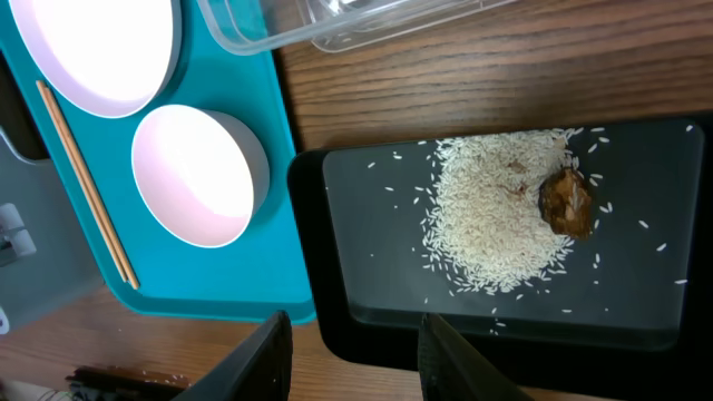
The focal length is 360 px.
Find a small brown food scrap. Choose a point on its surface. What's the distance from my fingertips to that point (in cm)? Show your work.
Where the fingertips would meet: pixel (352, 331), depth ≈ 9.5 cm
Small brown food scrap: pixel (565, 199), depth ≈ 22.4 cm
Forward = object depth − fingertip depth = 22.4 − 9.5 = 12.9 cm
Right of the fingertips ≈ 13.2 cm
Down from the fingertips ≈ -3.4 cm
Straight-line distance = √(forward² + right² + down²) = √(12.9² + 13.2² + (-3.4)²) = 18.8 cm
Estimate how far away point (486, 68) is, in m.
0.238
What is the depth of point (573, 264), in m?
0.256
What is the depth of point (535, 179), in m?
0.242
